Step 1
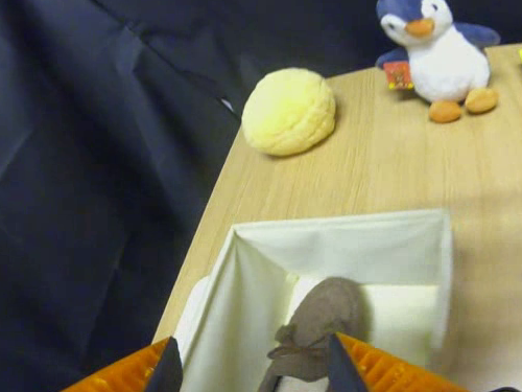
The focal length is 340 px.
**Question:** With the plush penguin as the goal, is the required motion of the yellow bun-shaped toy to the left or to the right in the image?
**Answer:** right

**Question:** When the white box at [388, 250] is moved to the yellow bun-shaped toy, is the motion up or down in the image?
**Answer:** up

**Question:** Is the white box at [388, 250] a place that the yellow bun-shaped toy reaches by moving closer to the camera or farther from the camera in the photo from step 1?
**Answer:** closer

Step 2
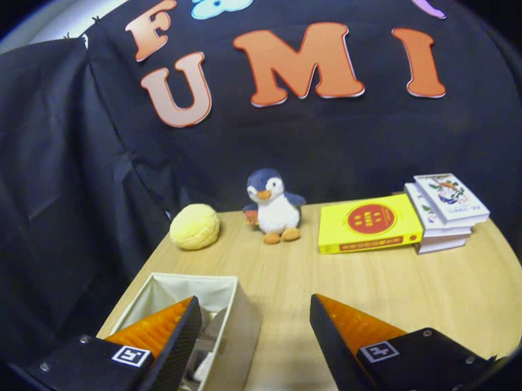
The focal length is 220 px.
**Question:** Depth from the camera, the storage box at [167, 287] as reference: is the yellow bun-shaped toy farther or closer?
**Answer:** farther

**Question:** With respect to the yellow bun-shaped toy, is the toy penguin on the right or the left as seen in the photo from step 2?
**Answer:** right

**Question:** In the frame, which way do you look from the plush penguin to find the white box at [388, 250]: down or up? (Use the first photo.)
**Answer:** down

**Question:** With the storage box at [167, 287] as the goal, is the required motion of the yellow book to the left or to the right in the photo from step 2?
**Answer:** left

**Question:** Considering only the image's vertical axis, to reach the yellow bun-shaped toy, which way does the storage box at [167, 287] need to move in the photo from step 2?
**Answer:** up

